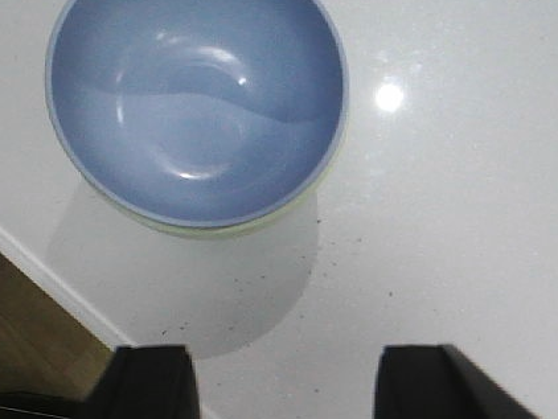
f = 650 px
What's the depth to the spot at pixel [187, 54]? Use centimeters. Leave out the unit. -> 34.8
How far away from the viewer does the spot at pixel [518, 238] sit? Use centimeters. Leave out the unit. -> 34.6
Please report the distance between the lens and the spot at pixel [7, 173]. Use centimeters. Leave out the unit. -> 35.9
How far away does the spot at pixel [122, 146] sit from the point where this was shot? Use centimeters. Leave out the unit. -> 32.7
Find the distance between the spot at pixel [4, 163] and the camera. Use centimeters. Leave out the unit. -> 36.1
